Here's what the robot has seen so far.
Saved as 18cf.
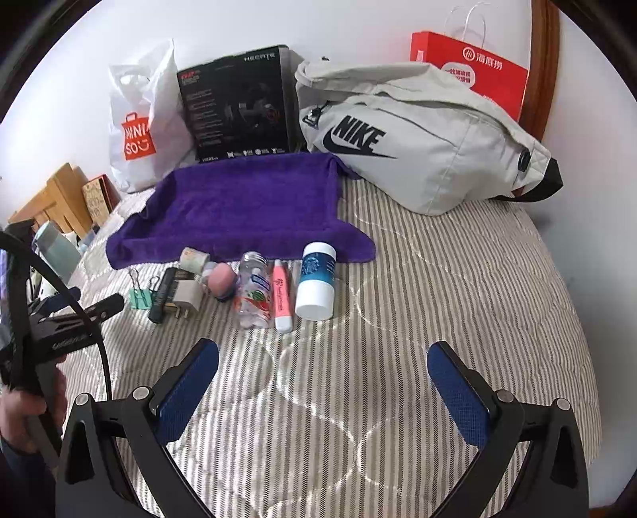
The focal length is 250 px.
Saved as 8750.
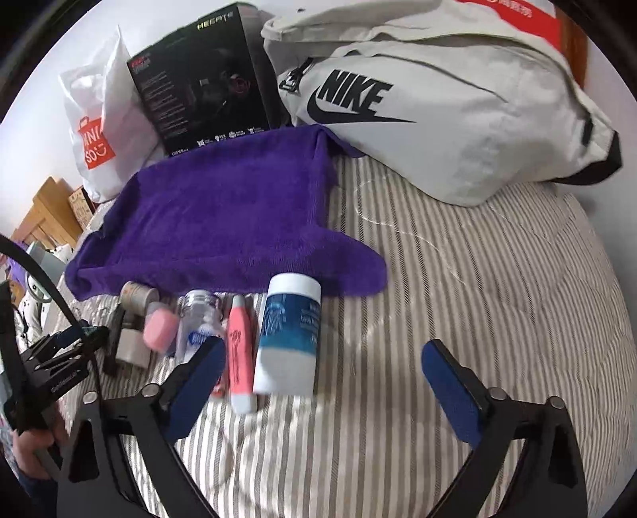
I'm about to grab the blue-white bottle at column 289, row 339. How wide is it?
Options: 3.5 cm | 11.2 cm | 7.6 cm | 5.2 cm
3.5 cm
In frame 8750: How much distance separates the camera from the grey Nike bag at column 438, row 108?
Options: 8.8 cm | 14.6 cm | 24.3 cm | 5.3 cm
14.6 cm
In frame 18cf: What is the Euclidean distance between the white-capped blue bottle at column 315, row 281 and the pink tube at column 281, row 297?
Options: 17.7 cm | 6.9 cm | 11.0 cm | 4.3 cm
4.3 cm
